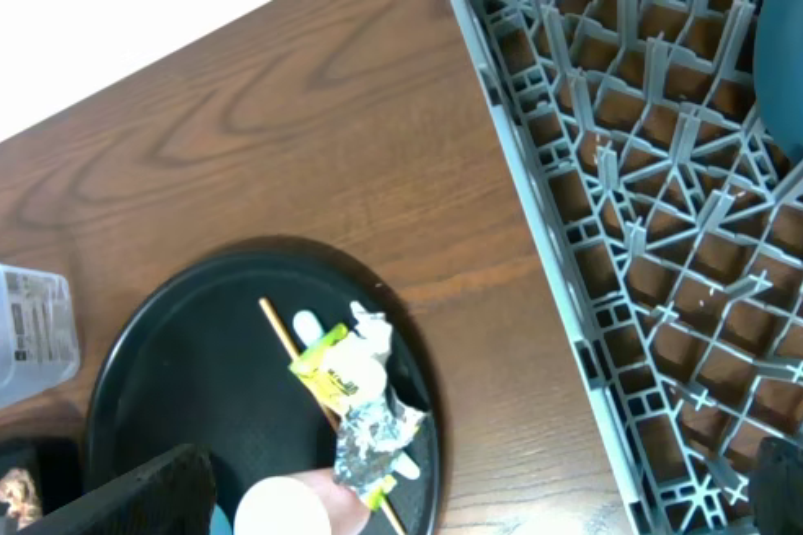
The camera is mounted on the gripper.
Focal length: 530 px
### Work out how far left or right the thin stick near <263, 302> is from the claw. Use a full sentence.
The lateral move that lines the hand up with the thin stick near <263, 302> is 20.0 cm left.

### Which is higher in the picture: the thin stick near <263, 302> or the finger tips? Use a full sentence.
In the picture, the thin stick near <263, 302> appears higher than the finger tips.

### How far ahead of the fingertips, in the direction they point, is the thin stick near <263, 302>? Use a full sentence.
The fingertips would come level with the thin stick near <263, 302> after a forward move of 35.7 cm.

